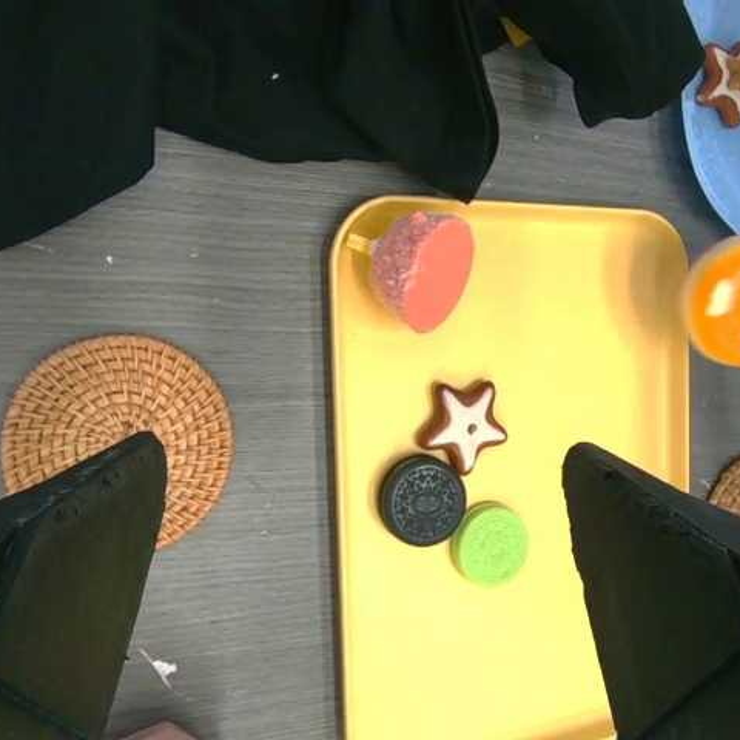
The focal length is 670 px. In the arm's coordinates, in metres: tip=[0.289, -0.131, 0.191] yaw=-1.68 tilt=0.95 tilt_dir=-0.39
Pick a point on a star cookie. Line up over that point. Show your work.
Star cookie: at (464, 430)
Going straight down, the gripper lands at: (227, 421)
Offset right in the image ≈ 0.118 m
Offset up in the image ≈ -0.006 m
Image right, in the arm's axes = (cos(yaw), sin(yaw)) = (cos(-1.68), sin(-1.68)) = (-0.109, -0.994)
Image up, in the arm's axes = (-sin(yaw), cos(yaw)) = (0.994, -0.109)
Move = offset right × image right + offset up × image up = 0.118 × (-0.109, -0.994) + (-0.006) × (0.994, -0.109) = (-0.019, -0.117) m
Goal = tip + move = (0.289, -0.131) + (-0.019, -0.117) = (0.270, -0.248) m
Distance to move = √((-0.019)² + (-0.117)²) = 0.119 m
Lined up already (within 0.02 m)? 0.119 ≥ 0.02, so no
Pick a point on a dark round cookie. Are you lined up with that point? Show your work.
Dark round cookie: at (423, 494)
Going straight down, the gripper lands at: (227, 421)
Offset right in the image ≈ 0.096 m
Offset up in the image ≈ -0.037 m
Image right, in the arm's axes = (cos(yaw), sin(yaw)) = (cos(-1.68), sin(-1.68)) = (-0.109, -0.994)
Image up, in the arm's axes = (-sin(yaw), cos(yaw)) = (0.994, -0.109)
Move = offset right × image right + offset up × image up = 0.096 × (-0.109, -0.994) + (-0.037) × (0.994, -0.109) = (-0.047, -0.091) m
Goal = tip + move = (0.289, -0.131) + (-0.047, -0.091) = (0.242, -0.222) m
Distance to move = √((-0.047)² + (-0.091)²) = 0.102 m
Lined up (within 0.02 m)? 0.102 ≥ 0.02, so no
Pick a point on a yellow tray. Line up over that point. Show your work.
Yellow tray: at (469, 655)
Going straight down, the gripper lands at: (227, 421)
Offset right in the image ≈ 0.132 m
Offset up in the image ≈ -0.129 m
Image right, in the arm's axes = (cos(yaw), sin(yaw)) = (cos(-1.68), sin(-1.68)) = (-0.109, -0.994)
Image up, in the arm's axes = (-sin(yaw), cos(yaw)) = (0.994, -0.109)
Move = offset right × image right + offset up × image up = 0.132 × (-0.109, -0.994) + (-0.129) × (0.994, -0.109) = (-0.143, -0.117) m
Goal = tip + move = (0.289, -0.131) + (-0.143, -0.117) = (0.146, -0.248) m
Distance to move = √((-0.143)² + (-0.117)²) = 0.185 m
Lined up already (within 0.02 m)? 0.185 ≥ 0.02, so no
